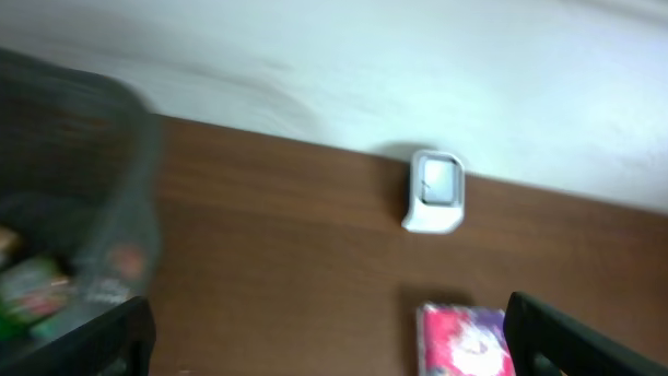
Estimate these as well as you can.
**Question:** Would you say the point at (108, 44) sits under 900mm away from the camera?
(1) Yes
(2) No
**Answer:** (1)

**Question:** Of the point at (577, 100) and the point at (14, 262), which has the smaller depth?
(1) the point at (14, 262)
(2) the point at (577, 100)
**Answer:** (1)

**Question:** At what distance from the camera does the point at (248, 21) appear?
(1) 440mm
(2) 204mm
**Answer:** (1)

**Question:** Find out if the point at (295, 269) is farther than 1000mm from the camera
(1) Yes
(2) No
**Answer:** (2)

